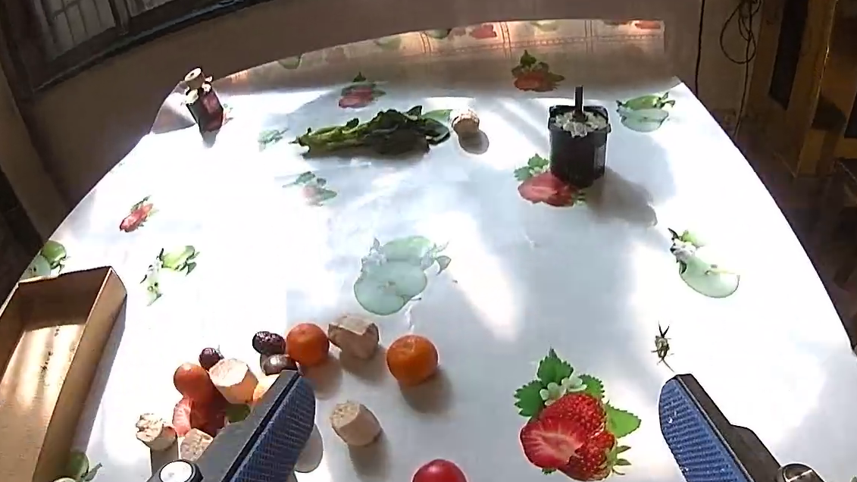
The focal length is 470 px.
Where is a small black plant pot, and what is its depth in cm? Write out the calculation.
Position in the image: (577, 145)
Endpoints: (577, 87), (582, 189)
Size in pixels = √((582 − 577)² + (189 − 87)²) = 102 px
Real size ≈ 10.1 cm
Depth = focal length × real size ÷ size in pixels = 470 × 10.1 ÷ 102 = 46.5 cm
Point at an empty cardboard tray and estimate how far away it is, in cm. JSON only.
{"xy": [107, 288], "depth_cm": 34.4}
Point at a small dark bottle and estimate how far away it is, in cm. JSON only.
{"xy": [205, 102], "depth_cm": 65.9}
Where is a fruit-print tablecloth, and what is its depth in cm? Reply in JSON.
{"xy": [493, 253], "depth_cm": 38.7}
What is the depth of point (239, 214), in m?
0.47
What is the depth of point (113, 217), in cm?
50.5
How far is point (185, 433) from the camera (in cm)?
27.1
